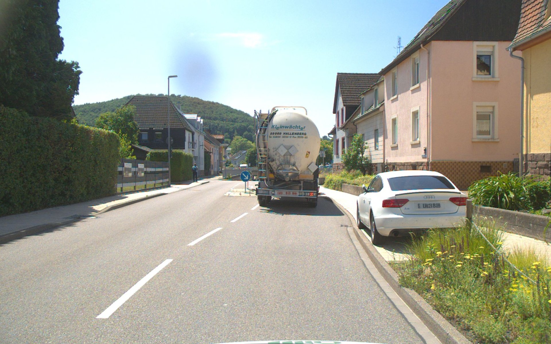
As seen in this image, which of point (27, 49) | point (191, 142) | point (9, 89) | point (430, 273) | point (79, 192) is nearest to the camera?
point (430, 273)

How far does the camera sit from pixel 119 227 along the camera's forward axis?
11741 millimetres

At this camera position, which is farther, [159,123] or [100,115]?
[159,123]

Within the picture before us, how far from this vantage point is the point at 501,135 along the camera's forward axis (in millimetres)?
22914

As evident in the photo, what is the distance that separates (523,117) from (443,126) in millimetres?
8288

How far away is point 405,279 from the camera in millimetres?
5880

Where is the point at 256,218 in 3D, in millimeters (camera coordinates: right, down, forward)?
(-734, 1500, 14795)

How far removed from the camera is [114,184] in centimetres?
2190

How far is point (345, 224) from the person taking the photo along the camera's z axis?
13739 mm

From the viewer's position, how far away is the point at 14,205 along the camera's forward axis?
13008 millimetres

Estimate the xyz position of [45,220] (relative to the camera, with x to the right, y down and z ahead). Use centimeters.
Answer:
(-628, 132, 1242)

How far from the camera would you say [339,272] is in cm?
700

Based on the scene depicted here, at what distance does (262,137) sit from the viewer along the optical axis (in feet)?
57.2

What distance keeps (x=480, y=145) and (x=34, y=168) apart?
63.9 feet

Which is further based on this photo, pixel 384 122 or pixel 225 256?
pixel 384 122

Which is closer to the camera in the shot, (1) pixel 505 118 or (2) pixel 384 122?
(1) pixel 505 118

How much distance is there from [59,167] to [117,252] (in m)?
8.74

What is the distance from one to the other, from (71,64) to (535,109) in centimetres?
1563

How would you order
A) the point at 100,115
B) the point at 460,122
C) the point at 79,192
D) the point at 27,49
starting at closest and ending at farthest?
the point at 27,49, the point at 79,192, the point at 460,122, the point at 100,115

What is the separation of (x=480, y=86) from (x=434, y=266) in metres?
19.7

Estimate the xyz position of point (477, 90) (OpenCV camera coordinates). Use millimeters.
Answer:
(9716, -3703, 22823)

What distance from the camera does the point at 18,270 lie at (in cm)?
676

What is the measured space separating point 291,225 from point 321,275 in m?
6.21
